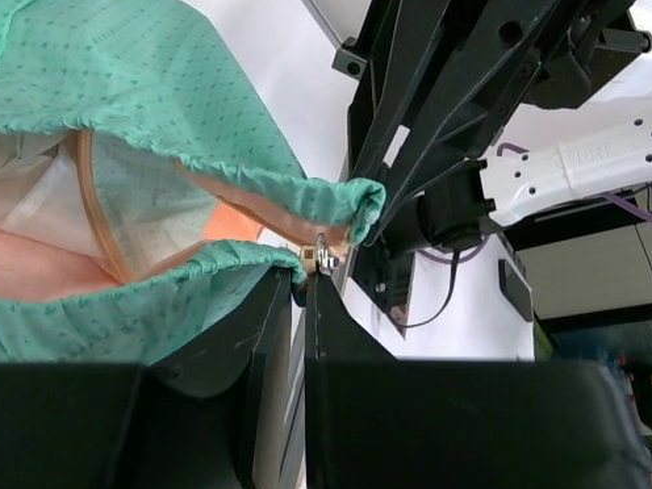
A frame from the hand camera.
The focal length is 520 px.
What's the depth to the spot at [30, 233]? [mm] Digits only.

274

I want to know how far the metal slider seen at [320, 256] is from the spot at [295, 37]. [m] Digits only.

0.514

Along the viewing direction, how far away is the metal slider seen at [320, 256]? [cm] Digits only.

14.7

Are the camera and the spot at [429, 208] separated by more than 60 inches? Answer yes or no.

no

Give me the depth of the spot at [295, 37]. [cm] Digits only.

59.7

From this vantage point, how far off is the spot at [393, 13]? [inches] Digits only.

7.5

